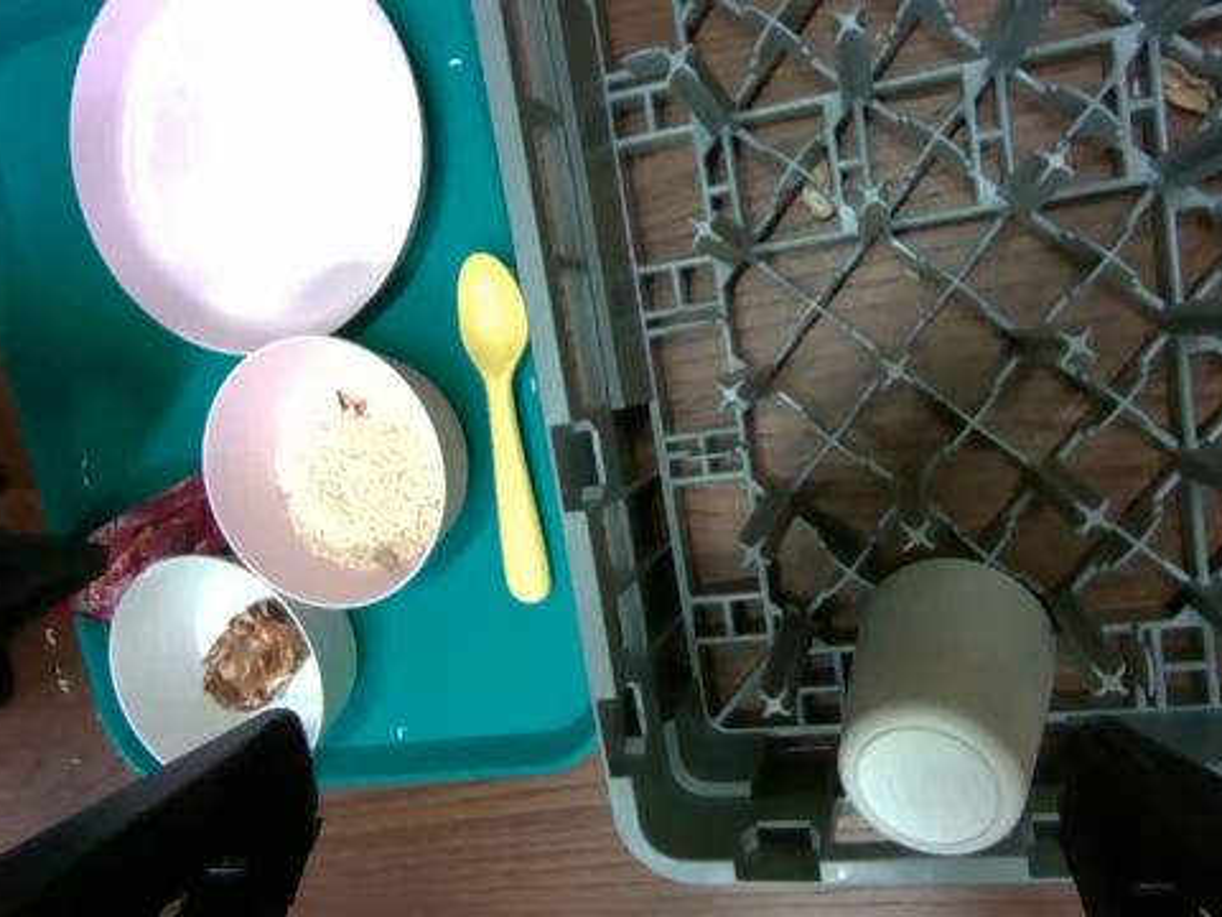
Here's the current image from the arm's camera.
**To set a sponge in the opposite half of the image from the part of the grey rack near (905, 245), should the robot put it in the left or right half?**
left

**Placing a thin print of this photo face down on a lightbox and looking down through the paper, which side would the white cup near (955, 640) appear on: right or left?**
left

